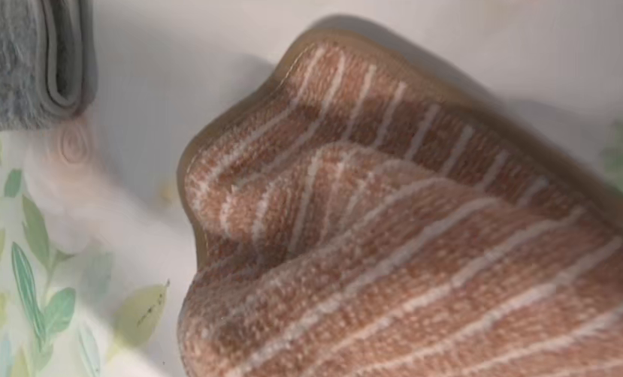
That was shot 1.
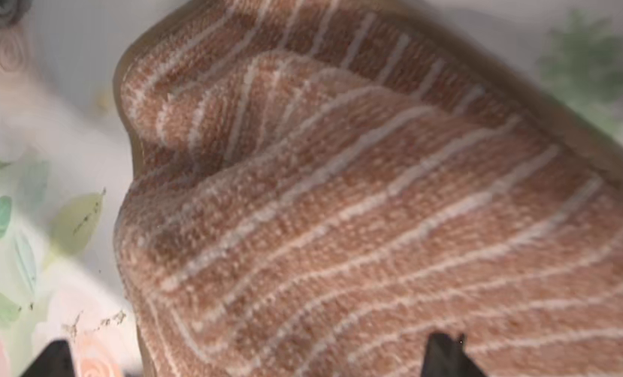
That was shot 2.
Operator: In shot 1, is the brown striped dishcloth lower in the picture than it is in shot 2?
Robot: yes
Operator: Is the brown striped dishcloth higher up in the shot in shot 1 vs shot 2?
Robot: no
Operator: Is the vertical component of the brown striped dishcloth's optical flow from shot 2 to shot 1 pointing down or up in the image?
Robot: down
